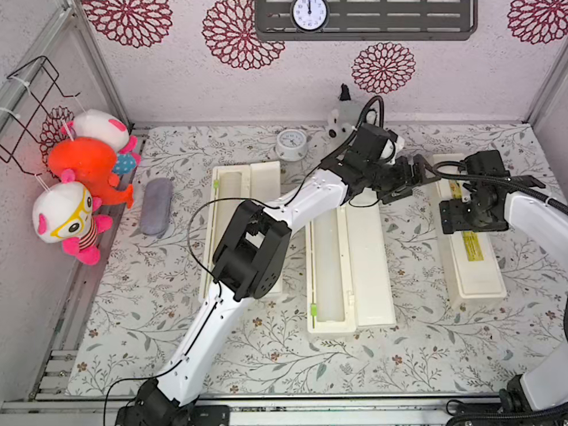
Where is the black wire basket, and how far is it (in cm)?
(16, 118), 76.5 cm
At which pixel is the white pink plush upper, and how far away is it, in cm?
(91, 122), 95.9 cm
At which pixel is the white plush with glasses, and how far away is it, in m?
(63, 213), 0.813 m
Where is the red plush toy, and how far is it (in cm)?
(90, 160), 88.8 cm
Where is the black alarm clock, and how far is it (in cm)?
(310, 6), 91.5 cm
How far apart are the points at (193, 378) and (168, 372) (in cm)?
4.3
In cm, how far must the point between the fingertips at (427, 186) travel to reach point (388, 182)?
12.3
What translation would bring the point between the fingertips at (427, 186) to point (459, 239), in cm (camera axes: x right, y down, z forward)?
4.8, 10.5, -6.8
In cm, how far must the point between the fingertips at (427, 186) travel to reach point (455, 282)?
21.4
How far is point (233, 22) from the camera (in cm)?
103.7
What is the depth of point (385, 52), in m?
1.115
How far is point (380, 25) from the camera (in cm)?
95.9
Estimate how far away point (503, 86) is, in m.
1.194
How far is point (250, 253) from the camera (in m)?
0.651
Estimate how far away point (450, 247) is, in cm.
88.7
